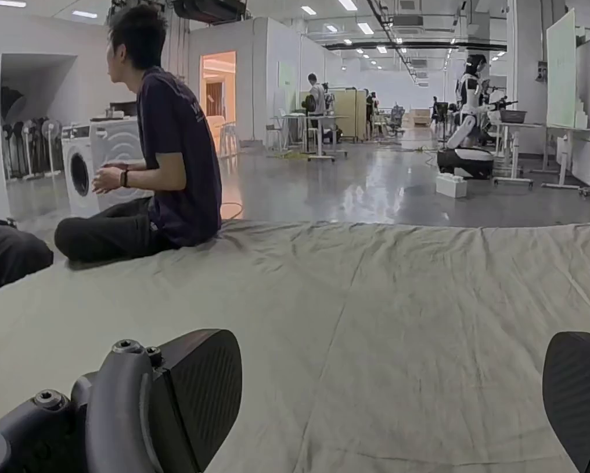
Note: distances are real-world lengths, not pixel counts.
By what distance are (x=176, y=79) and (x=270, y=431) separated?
0.914 m

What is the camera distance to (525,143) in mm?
4057

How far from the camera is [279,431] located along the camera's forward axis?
0.360m

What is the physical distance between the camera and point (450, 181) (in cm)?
282.7

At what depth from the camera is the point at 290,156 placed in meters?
5.737

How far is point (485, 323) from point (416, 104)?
6657mm

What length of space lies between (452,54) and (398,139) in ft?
7.104

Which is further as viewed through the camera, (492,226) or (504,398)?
(492,226)

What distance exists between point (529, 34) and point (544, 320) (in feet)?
19.235

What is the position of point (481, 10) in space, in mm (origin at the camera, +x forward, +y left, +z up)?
(4917, -3610, 4680)

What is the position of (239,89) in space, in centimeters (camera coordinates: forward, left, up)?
(672.5, 133.7, 307.7)

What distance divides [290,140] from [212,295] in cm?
628.7

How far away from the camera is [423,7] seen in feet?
18.781

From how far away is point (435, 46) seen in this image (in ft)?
18.347

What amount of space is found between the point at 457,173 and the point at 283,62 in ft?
16.142

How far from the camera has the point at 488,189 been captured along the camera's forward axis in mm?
3018

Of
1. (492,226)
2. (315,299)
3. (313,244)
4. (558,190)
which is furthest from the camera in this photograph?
(558,190)

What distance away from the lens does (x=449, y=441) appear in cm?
30.1

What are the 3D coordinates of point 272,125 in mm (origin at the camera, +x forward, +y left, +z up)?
(6679, 533, 2262)

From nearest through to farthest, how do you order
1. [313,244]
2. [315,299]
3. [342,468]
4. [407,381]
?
[342,468], [407,381], [315,299], [313,244]

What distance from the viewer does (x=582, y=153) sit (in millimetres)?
2667

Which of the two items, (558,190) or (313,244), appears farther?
(558,190)

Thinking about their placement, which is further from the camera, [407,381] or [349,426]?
[407,381]
